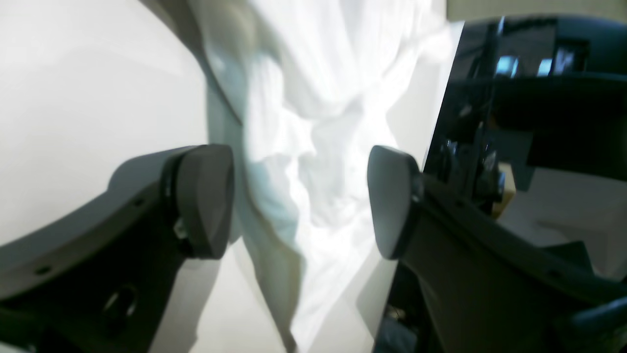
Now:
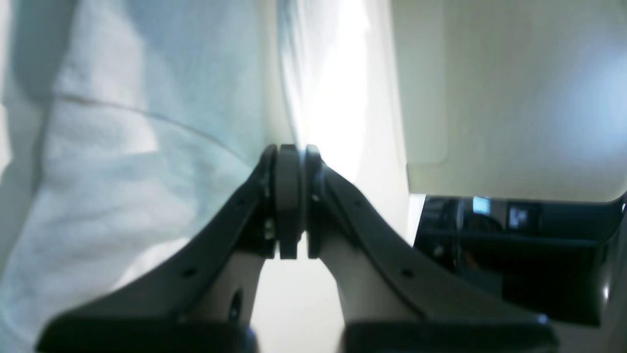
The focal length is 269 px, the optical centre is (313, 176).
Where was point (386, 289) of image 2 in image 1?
on the gripper
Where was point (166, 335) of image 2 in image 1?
on the gripper
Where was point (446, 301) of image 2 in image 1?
on the gripper
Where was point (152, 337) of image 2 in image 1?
on the gripper
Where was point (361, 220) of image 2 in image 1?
on the gripper
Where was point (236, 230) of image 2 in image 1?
on the gripper
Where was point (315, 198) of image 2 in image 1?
on the gripper
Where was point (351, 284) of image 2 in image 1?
on the gripper
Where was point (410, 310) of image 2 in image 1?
on the gripper
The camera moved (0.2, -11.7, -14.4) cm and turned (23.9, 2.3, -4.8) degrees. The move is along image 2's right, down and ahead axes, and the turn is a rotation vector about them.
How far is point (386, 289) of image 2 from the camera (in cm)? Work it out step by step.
Same point in image 1: it moves with the camera, so can't triangulate
Estimated depth: about 5.6 cm
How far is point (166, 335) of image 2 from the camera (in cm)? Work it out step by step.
Same point in image 1: it moves with the camera, so can't triangulate
Estimated depth: about 3.6 cm
